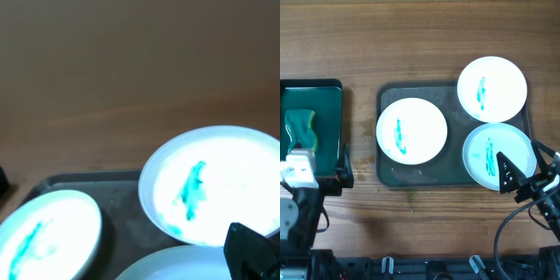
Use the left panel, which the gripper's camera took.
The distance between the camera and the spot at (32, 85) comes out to 714 millimeters.
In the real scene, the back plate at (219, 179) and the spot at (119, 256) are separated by 158 millimeters, point to point.
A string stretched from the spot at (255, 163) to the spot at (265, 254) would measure 297 millimeters.
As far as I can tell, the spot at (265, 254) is 80 millimeters from the camera.
